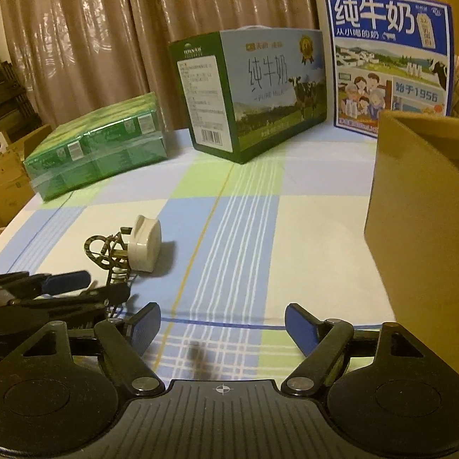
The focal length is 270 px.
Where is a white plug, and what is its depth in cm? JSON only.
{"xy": [145, 238], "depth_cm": 23.1}
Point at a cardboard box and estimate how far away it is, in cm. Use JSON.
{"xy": [253, 88], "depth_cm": 32.8}
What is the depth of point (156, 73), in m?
1.087
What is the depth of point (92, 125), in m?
0.403
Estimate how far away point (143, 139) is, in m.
0.405
